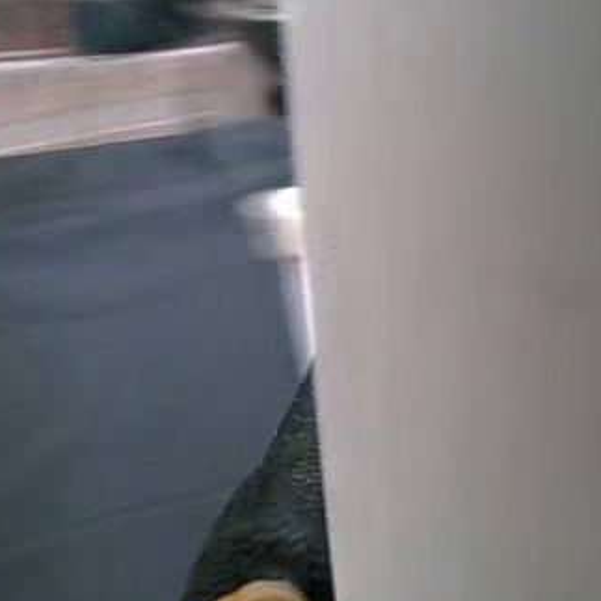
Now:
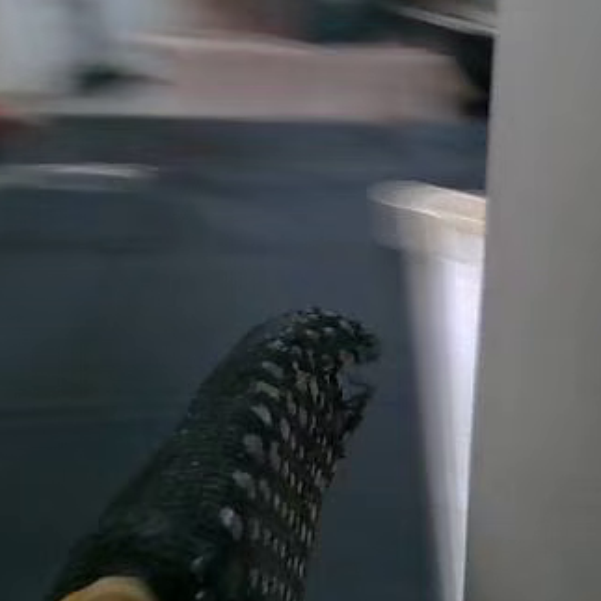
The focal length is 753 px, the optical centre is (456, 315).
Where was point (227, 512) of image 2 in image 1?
on the gripper
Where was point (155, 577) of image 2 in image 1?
on the gripper
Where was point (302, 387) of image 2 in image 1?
on the gripper
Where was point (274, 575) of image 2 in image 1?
on the gripper
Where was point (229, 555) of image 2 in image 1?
on the gripper
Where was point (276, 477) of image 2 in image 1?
on the gripper
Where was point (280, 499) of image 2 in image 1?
on the gripper
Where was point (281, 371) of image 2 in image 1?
on the gripper
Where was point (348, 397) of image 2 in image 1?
on the gripper
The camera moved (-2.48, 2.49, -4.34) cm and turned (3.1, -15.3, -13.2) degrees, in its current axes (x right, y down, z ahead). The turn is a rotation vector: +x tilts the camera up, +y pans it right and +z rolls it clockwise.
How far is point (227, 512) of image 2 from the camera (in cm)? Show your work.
Match in image 1: it moves with the camera, so can't triangulate
Depth by eye ≈ 6.2 cm
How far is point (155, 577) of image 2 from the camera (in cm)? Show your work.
Match in image 1: it moves with the camera, so can't triangulate
Depth by eye ≈ 5.8 cm
